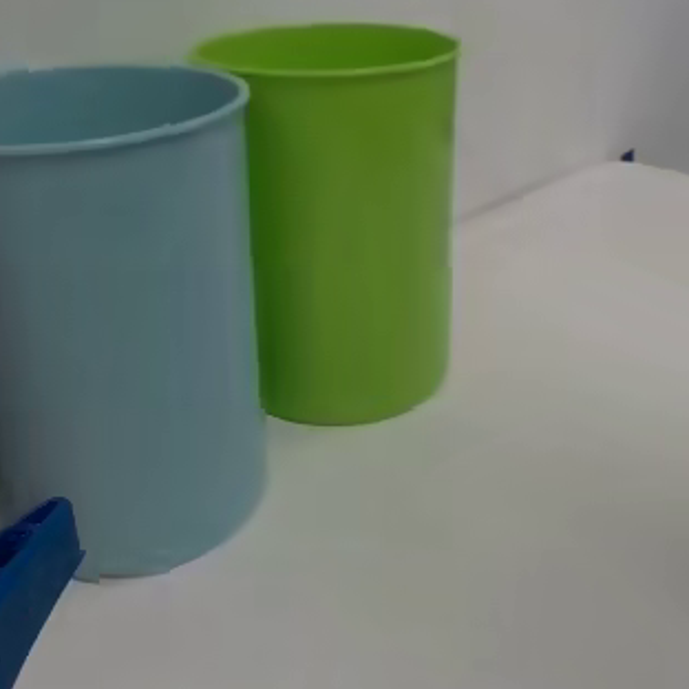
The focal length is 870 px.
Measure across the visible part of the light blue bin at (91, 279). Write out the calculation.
Actual size ≈ 26.4 cm
Edges: (64, 68), (91, 578)
Size in pixels = √((91 − 64)² + (578 − 68)²) = 511 px
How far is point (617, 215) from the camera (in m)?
0.873
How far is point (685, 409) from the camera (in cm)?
56.0
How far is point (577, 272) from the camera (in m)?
0.747
